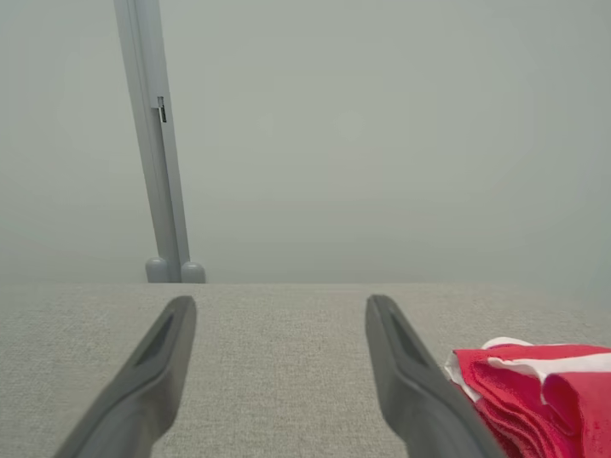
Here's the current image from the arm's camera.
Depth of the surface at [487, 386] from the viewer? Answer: 21.2 centimetres
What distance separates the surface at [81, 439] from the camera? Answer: 6.1 centimetres
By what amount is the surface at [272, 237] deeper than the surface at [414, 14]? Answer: 12.2 centimetres
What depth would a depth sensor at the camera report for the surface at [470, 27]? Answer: 58.4 centimetres
